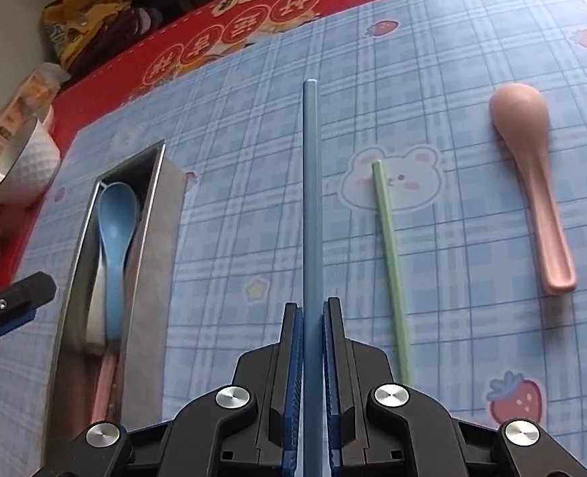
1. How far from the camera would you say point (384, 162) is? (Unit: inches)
It's about 10.1 in away.
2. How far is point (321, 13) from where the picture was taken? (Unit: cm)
It's 39.0 cm away.
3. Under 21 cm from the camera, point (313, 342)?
Yes.
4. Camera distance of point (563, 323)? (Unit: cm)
The camera is 15.8 cm from point (563, 323).
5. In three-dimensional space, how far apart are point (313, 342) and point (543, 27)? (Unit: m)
approx 0.288 m
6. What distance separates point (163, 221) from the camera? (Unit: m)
It's about 0.307 m away.
